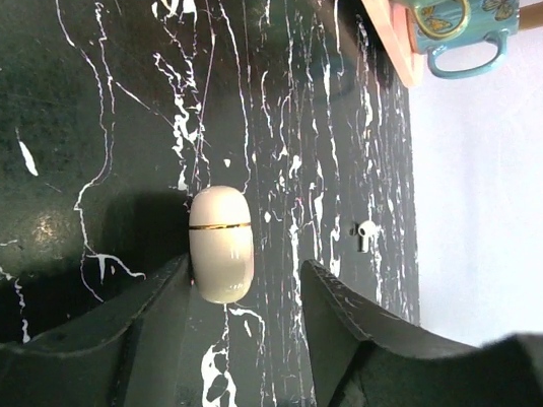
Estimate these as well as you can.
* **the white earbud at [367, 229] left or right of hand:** right
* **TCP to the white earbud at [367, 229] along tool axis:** 16.5 centimetres
